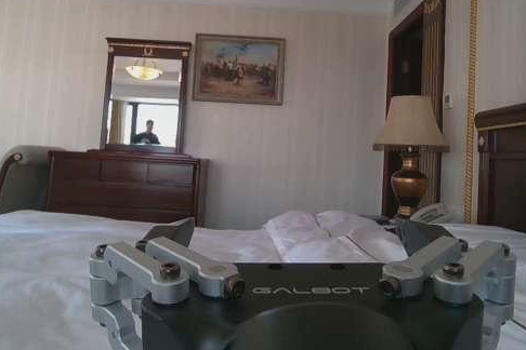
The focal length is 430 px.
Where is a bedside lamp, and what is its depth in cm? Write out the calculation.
Position in the image: (411, 129)
Edges: (392, 97), (426, 188)
Size in the image = √((426 − 392)² + (188 − 97)²) = 97 px
Real size ≈ 56.2 cm
Depth = focal length × real size / size in the image = 430 × 56.2 / 97 = 249.1 cm
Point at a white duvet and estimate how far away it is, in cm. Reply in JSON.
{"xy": [14, 323], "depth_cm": 70.0}
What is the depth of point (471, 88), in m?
2.23
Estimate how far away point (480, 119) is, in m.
1.99
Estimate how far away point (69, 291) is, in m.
0.85
